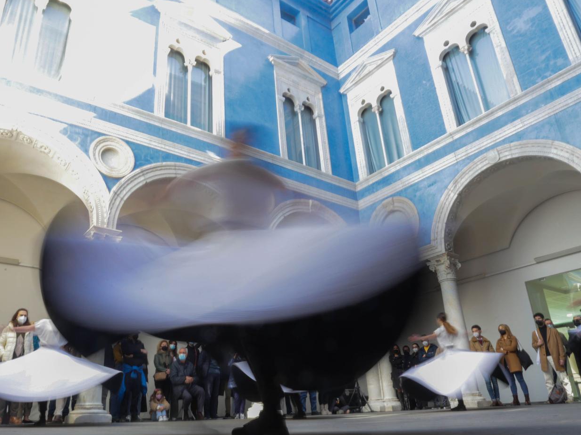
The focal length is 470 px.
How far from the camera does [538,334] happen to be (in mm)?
8776

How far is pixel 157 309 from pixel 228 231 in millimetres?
588

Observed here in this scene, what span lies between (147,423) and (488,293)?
416 inches

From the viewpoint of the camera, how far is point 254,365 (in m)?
2.11

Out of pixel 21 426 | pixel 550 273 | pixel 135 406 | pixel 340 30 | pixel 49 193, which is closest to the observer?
pixel 21 426

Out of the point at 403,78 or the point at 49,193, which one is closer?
the point at 49,193

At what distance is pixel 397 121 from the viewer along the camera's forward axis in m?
13.3

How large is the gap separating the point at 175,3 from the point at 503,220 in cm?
1023

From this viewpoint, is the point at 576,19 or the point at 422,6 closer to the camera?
the point at 576,19

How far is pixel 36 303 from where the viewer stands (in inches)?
395

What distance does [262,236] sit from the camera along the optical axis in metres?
2.20

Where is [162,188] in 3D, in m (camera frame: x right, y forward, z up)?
(-0.94, 3.36, 0.21)

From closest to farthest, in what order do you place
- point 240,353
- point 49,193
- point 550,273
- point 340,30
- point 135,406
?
point 240,353 → point 135,406 → point 49,193 → point 550,273 → point 340,30

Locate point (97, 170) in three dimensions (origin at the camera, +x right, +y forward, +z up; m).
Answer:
(-3.61, 8.41, 0.88)

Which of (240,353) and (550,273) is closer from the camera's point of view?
(240,353)

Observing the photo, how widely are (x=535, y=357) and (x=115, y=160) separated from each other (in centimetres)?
1091

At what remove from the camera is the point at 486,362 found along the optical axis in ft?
17.0

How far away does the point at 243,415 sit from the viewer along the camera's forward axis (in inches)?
348

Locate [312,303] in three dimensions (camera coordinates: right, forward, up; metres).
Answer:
(0.08, 1.88, -0.35)

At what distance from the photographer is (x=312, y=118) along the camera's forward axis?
1418 centimetres

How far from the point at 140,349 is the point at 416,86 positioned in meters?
9.84

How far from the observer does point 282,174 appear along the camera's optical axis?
1182cm

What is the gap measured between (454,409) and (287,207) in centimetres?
552
